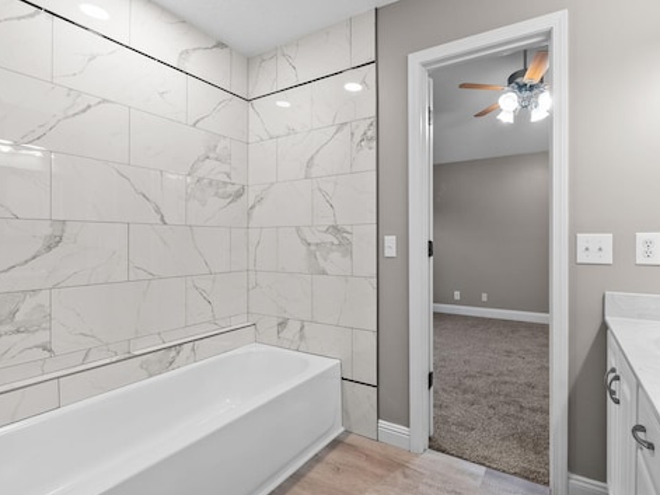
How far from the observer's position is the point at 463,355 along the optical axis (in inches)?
142

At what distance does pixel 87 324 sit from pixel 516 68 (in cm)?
370

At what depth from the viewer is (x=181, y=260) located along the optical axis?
93.7 inches

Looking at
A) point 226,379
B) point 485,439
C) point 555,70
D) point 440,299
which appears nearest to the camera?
point 555,70

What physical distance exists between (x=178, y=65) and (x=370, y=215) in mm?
1505

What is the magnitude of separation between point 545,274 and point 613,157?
3.79 meters

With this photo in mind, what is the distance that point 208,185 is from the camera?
98.8 inches

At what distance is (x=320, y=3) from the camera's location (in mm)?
2090

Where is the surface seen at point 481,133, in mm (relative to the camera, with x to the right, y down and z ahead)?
(2097, -1557, 4641)

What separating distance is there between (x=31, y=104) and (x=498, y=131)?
4591mm

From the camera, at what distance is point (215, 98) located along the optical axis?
2534mm

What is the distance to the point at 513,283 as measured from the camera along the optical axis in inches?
195

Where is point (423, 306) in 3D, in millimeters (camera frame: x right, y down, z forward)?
(547, 335, 1982)

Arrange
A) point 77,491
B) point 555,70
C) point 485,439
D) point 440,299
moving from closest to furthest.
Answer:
point 77,491, point 555,70, point 485,439, point 440,299

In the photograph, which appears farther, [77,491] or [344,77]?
[344,77]

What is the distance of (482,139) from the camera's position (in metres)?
4.77

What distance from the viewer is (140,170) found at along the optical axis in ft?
7.15

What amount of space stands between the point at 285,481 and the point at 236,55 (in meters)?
2.72

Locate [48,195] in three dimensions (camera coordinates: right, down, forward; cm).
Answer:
(-128, -24, 185)

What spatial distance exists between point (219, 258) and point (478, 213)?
4158 millimetres

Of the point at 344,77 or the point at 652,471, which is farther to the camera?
the point at 344,77

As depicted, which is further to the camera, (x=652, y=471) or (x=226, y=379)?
(x=226, y=379)

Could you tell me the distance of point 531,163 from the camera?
15.6ft
